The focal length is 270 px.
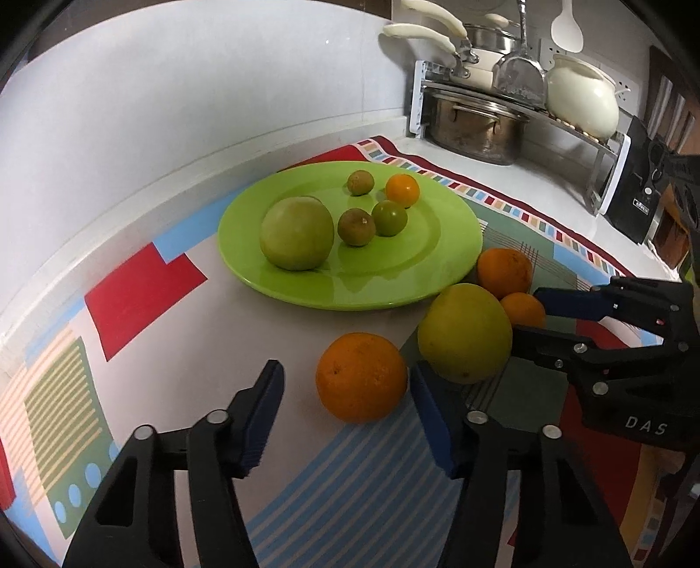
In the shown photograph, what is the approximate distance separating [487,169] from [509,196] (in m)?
0.107

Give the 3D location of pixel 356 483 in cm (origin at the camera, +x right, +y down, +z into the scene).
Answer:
(0.4, 8.4, 9.9)

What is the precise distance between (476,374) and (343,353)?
0.061 meters

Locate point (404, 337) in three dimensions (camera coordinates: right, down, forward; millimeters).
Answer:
(33, 24, 153)

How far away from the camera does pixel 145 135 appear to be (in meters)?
0.155

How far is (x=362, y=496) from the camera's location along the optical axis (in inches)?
3.74

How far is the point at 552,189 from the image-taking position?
0.352m

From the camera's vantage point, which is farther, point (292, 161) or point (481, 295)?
point (292, 161)

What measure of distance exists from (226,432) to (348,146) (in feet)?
1.208

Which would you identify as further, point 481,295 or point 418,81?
point 418,81

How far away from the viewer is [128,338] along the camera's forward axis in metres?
0.145

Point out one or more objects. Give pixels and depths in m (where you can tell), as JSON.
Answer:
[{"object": "white pot", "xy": [582, 101]}, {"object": "black knife block", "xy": [643, 206]}, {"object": "small orange", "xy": [523, 308], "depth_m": 0.133}, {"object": "green plate", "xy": [245, 271], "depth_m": 0.162}, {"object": "steel pot", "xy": [473, 127], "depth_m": 0.355}, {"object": "big yellow-green fruit", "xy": [464, 332], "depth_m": 0.106}]

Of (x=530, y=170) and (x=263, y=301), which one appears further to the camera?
(x=530, y=170)

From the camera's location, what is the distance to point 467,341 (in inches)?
4.15

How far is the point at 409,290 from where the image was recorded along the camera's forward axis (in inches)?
6.12

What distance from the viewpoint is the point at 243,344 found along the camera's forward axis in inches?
5.85

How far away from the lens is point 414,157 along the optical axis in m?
0.350

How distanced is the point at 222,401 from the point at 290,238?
0.100 metres
